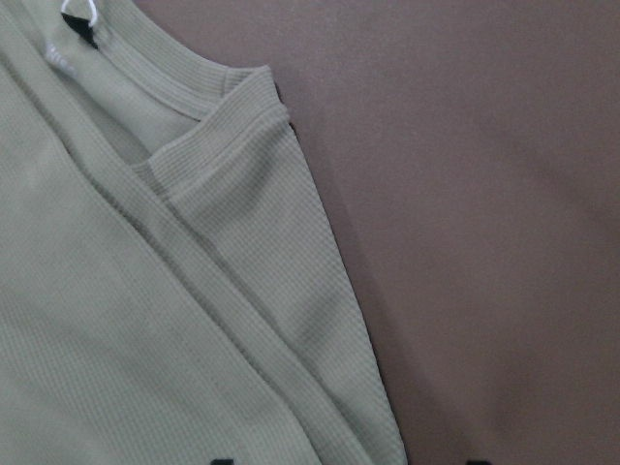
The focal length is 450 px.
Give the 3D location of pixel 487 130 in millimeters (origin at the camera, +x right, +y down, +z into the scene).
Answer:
(67, -38, 171)

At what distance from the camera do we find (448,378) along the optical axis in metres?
0.163

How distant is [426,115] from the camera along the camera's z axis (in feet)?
0.575

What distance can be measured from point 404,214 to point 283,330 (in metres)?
0.065

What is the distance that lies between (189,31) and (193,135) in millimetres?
48

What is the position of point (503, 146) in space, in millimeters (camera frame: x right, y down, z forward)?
(72, -32, 169)

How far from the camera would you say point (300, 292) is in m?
0.175

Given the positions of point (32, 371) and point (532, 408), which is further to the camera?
point (32, 371)

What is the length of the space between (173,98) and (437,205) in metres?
0.121

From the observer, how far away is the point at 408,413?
0.165 metres

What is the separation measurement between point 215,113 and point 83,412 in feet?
0.437

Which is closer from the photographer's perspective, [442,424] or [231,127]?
[442,424]

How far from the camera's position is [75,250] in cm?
19.7

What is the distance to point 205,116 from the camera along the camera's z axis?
191 millimetres

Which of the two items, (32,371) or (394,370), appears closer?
(394,370)

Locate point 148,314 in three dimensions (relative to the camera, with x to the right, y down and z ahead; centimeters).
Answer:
(-6.8, 3.5, 18.7)

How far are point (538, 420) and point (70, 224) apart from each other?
0.203 m

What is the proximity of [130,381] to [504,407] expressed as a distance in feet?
0.477

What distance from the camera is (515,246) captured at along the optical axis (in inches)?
6.45

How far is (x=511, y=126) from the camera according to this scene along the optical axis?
0.169 meters

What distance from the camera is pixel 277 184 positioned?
0.182 meters
